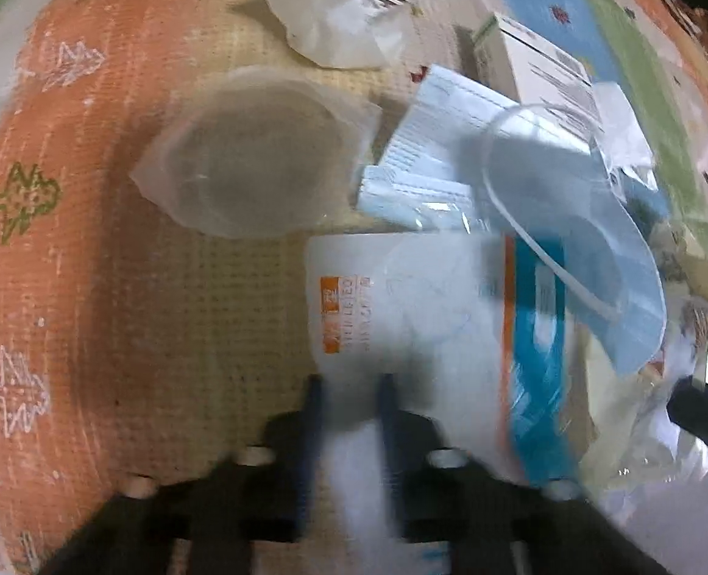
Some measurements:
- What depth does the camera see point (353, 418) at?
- 11.9 centimetres
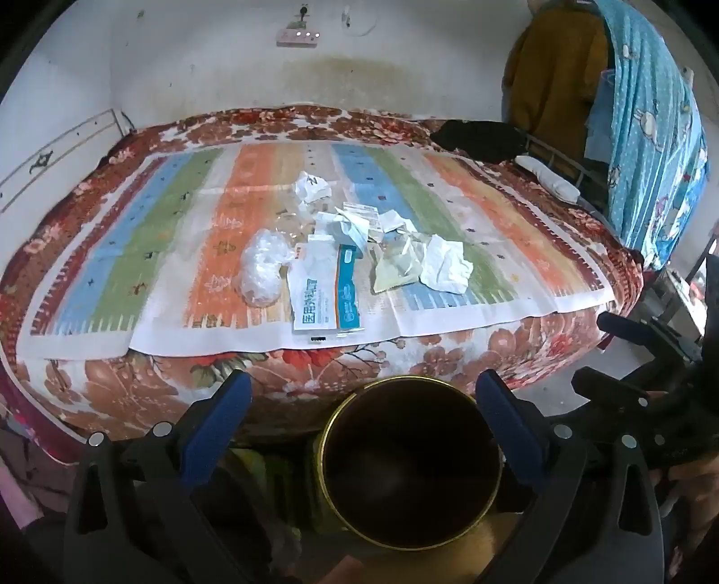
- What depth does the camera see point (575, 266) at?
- 57.0 centimetres
